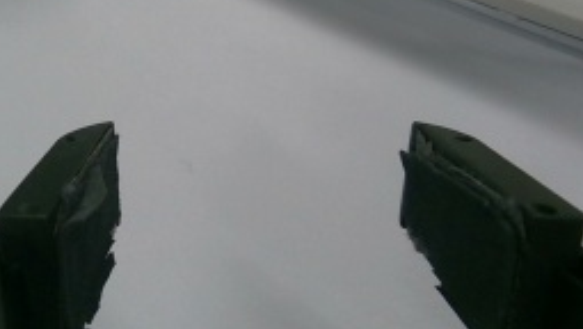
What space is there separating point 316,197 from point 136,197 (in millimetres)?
79

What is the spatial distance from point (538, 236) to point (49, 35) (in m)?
0.283

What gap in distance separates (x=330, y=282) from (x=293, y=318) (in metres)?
0.019

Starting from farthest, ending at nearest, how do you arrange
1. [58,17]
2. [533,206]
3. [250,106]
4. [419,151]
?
[58,17] > [250,106] > [419,151] > [533,206]

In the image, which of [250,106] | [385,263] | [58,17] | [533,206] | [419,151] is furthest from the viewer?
[58,17]

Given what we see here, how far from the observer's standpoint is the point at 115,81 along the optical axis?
25.1 centimetres

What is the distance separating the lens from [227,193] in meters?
0.210

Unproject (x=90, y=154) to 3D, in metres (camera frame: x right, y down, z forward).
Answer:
(-0.035, -0.002, 0.083)

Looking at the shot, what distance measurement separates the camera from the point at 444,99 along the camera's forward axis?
0.221 metres

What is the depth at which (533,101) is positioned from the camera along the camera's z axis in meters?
0.216

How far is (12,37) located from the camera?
0.915ft

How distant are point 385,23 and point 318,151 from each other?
3.09 inches

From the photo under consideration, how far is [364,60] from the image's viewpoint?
9.34 inches

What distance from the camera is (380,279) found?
0.610 feet

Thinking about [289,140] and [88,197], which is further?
[289,140]

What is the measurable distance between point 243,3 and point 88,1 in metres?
0.101

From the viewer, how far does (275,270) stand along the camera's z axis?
0.191 metres

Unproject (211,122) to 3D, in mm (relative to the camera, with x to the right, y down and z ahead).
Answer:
(-38, -20, 230)

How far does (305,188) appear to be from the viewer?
0.681 feet

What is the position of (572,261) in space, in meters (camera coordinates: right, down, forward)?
(0.038, 0.013, 0.076)

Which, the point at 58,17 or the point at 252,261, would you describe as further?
the point at 58,17

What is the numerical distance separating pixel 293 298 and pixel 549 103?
0.422 ft
